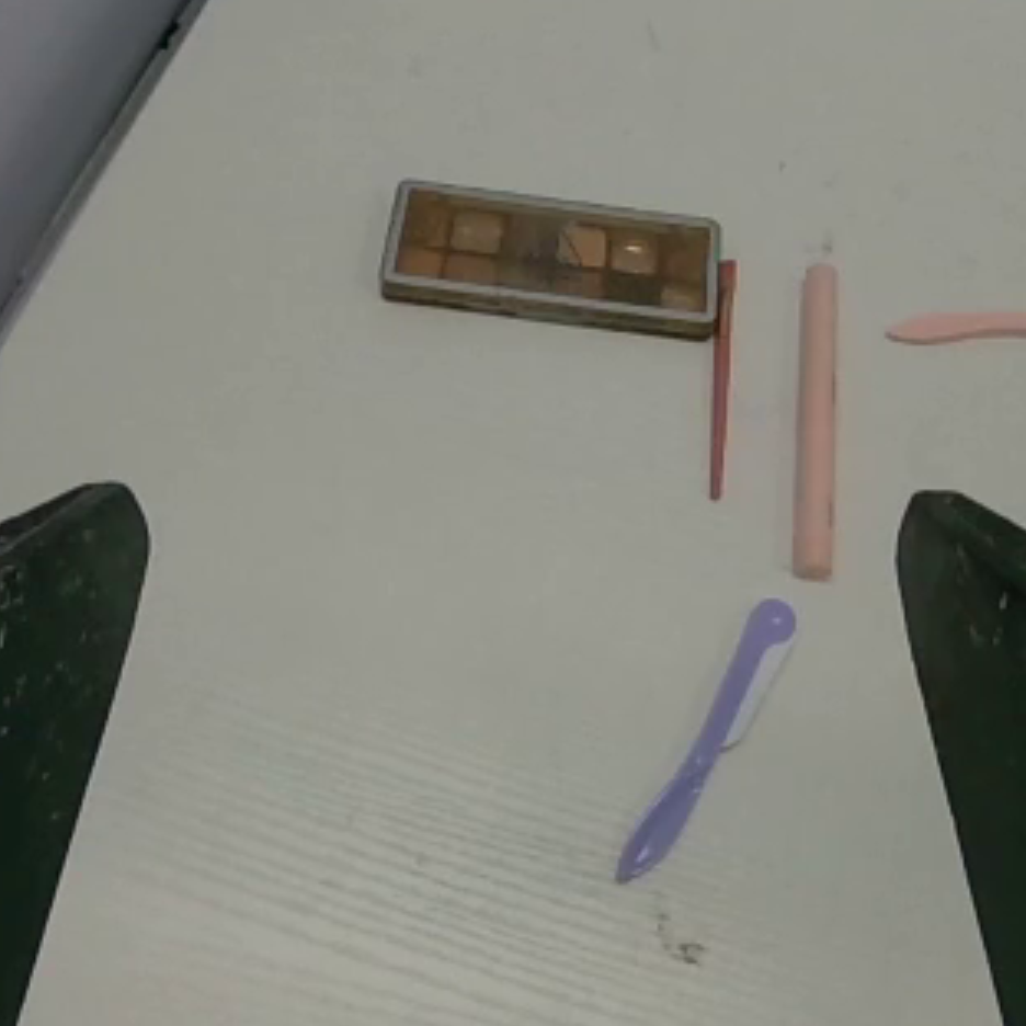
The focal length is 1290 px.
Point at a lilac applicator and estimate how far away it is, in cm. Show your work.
Position in the image: (711, 738)
Edge pixels: (636, 877), (784, 602)
Size in pixels = √((784 − 636)² + (877 − 602)²) = 312 px
Real size ≈ 10.3 cm
Distance = focal length × real size ÷ size in pixels = 1290 × 10.3 ÷ 312 = 42.6 cm
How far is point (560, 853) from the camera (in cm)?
39.1
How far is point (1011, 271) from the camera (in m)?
0.526
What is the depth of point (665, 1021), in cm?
36.9
